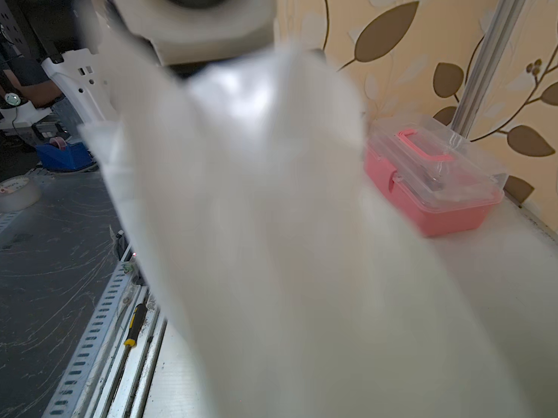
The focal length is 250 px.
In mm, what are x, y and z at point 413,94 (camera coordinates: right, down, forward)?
(350, -283, 689)

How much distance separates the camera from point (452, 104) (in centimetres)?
71.8

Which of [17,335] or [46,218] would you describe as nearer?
[17,335]

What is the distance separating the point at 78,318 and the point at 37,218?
36.0cm

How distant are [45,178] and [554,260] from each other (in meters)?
1.22

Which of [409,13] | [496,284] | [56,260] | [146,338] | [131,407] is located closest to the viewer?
[131,407]

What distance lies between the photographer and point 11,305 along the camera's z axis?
1.397ft

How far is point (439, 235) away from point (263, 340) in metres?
0.50

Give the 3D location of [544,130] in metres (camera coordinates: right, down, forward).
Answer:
(0.510, -0.142, 0.526)

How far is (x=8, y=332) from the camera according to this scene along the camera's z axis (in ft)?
1.28

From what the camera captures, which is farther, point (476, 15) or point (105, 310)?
point (476, 15)

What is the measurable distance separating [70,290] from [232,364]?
466 millimetres

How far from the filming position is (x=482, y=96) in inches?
26.23

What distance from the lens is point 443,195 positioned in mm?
461

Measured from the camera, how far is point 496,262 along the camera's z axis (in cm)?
47.3

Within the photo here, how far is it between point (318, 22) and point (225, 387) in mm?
674

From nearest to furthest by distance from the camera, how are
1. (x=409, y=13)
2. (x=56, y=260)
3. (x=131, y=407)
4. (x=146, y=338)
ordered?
(x=131, y=407) < (x=146, y=338) < (x=56, y=260) < (x=409, y=13)

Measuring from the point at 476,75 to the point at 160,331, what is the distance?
87.2 centimetres

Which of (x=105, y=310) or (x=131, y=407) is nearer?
(x=131, y=407)

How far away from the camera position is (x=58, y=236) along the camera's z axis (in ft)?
1.78

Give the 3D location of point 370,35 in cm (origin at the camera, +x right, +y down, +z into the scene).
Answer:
(21.0, -37.7, 59.8)

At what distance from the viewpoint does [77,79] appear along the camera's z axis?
0.30m

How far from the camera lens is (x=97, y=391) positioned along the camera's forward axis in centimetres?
33.0
